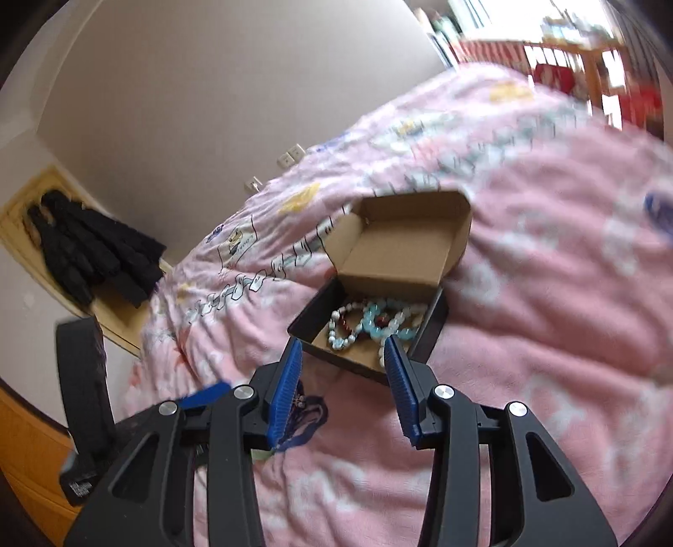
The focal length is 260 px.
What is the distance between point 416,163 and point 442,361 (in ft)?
1.100

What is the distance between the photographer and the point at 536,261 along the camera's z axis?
0.196m

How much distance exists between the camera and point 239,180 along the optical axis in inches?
65.28

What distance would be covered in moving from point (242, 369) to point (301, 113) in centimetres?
156.0

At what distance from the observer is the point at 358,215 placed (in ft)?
1.196

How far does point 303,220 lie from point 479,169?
0.326 m

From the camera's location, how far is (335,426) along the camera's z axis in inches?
9.40

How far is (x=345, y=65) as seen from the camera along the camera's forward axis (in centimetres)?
117.9

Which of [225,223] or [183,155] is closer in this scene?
[225,223]

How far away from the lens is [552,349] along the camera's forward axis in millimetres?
154

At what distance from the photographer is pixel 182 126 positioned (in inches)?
51.25

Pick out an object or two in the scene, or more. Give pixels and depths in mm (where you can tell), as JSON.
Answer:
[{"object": "black coat", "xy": [92, 248]}, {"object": "box", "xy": [311, 349], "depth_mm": 271}]

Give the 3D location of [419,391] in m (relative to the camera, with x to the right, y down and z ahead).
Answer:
(0.027, 0.038, 0.077)

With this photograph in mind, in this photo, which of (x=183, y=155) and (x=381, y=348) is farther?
(x=183, y=155)

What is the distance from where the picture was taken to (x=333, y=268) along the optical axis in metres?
0.379

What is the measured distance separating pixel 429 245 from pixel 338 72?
1.536m

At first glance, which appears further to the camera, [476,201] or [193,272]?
[193,272]

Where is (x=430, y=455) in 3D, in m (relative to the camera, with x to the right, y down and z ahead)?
(0.076, 0.147, 0.167)
